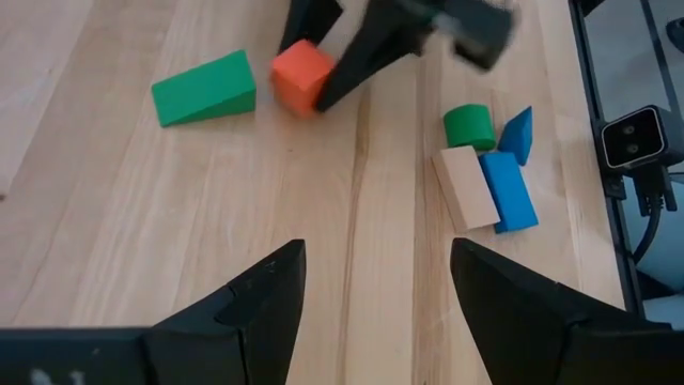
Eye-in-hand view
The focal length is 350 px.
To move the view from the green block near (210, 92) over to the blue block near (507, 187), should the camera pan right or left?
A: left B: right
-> B: right
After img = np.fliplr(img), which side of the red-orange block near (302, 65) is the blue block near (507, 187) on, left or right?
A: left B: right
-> A: left
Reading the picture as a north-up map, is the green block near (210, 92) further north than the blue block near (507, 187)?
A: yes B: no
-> A: yes
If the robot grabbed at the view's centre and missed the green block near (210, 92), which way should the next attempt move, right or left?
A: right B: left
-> B: left
